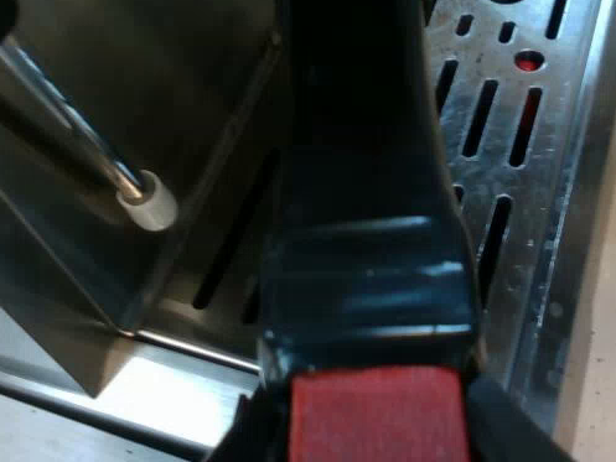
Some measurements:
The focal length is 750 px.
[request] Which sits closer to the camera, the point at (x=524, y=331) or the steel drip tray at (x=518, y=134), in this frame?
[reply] The point at (x=524, y=331), by the look of it.
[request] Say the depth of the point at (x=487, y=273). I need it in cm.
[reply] 22.6 cm from the camera.
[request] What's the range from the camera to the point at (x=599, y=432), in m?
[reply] Roughly 0.246 m from the viewpoint.
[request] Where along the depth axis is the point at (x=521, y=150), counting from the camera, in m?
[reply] It's roughly 0.251 m from the lens.
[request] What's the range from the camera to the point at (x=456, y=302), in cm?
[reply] Maybe 8.9 cm.
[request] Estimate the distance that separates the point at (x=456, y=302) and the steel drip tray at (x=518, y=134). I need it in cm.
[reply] approx 17.7 cm
